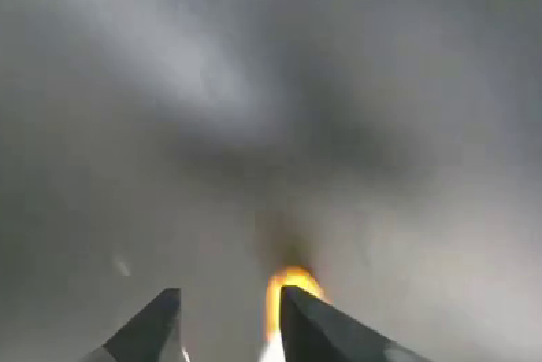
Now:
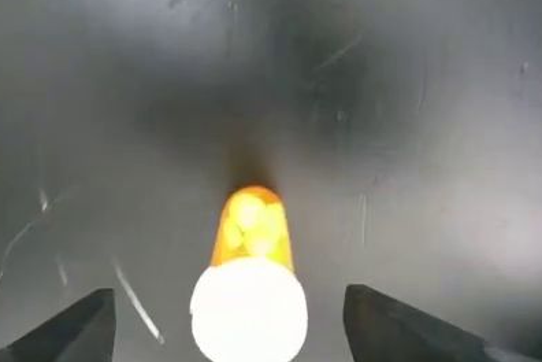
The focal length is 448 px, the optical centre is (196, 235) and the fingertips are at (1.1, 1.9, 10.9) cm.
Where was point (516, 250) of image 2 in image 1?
[523, 334]
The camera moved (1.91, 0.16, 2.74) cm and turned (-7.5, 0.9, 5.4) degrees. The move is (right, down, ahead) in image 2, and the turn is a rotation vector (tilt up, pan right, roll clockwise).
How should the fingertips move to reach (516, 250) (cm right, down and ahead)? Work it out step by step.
In image 1: (523, 334)
Lens distortion: small
Corrected for the turn = (523, 334) rotated by (7.5, -0.9, -5.4) degrees = (512, 243)
Shift in y = 243 - 250 = -7 px, too small to triangulate
Depth by eye ≈ 16.4 cm
Right of the camera ≈ 11.9 cm
Down from the camera ≈ 0.6 cm
Offset = (right, down, depth) - fingertips = (11.9, 0.6, 16.4) - (1.1, 1.9, 10.9) = (10.8, -1.3, 5.5) cm
Would the fingertips close on that exact spot? no
